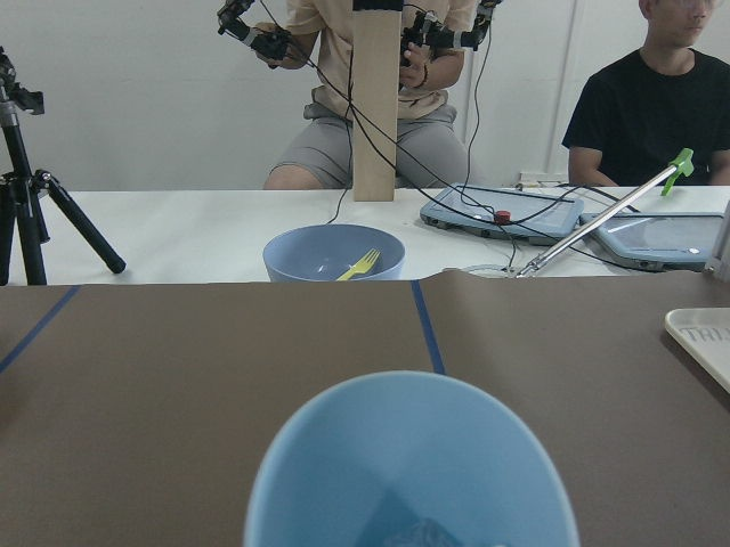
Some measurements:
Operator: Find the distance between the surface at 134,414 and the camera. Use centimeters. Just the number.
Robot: 43.0
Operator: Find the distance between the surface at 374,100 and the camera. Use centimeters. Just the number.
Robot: 111.9
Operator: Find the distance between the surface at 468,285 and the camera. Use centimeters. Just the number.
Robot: 62.5
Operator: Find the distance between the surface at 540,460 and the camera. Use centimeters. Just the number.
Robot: 19.8
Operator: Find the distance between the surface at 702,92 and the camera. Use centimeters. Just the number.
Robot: 152.5
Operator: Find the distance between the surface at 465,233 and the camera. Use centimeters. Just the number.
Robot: 103.9
